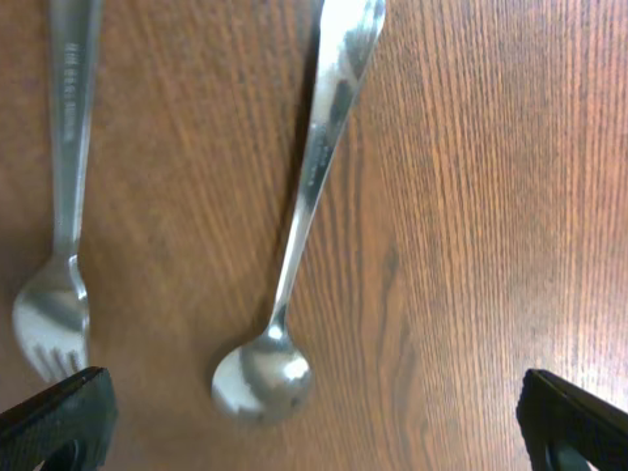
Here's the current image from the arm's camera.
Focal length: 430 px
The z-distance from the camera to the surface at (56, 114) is 14.4 cm.
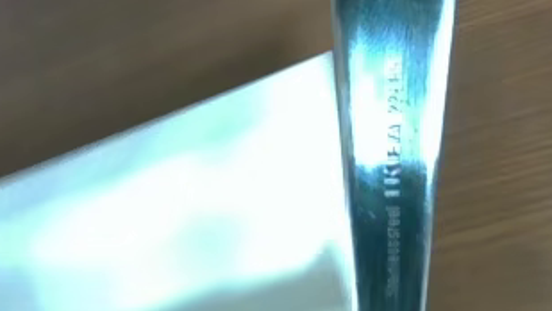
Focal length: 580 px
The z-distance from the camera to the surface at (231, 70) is 31.7 cm.
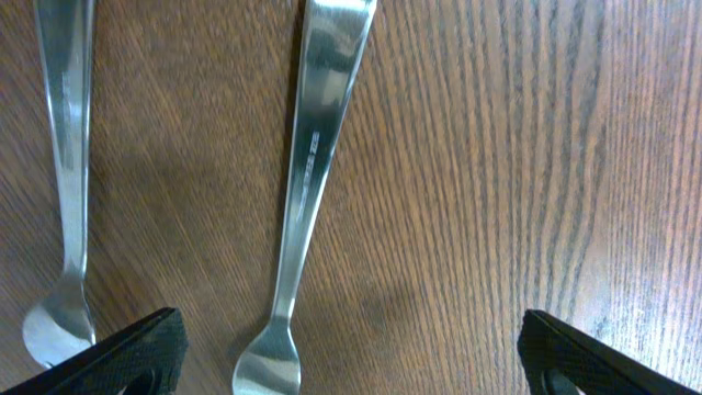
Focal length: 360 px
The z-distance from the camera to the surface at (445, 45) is 10.5 cm.
